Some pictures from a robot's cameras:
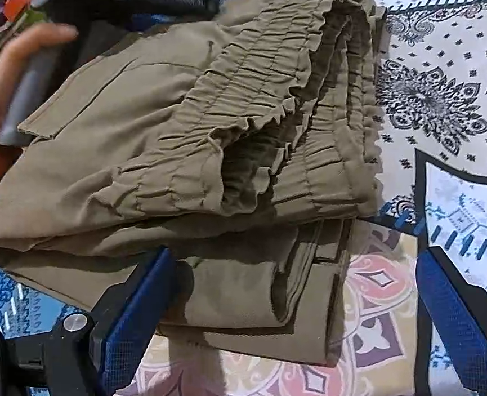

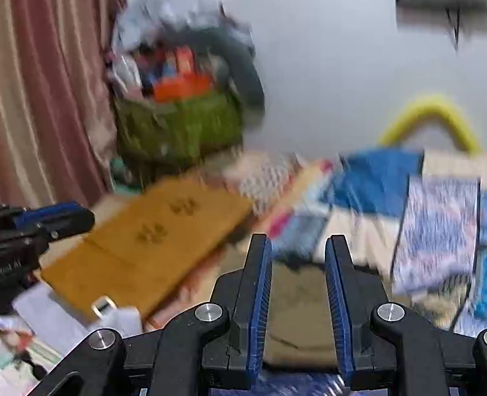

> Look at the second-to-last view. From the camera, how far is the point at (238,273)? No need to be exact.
Approximately 119 mm.
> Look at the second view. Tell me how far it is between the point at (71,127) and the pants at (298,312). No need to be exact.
About 1543 mm, straight-line.
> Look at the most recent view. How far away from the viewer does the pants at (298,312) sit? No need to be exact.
Maybe 505 mm.
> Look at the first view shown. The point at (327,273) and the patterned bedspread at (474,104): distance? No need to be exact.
About 185 mm apart.
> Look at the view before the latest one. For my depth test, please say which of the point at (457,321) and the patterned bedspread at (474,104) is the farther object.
It would be the patterned bedspread at (474,104).
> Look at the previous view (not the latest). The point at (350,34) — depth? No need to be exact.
Approximately 168 mm.
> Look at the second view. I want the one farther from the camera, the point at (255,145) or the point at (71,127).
The point at (255,145), by depth.
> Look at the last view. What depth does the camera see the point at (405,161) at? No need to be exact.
The depth is 798 mm.
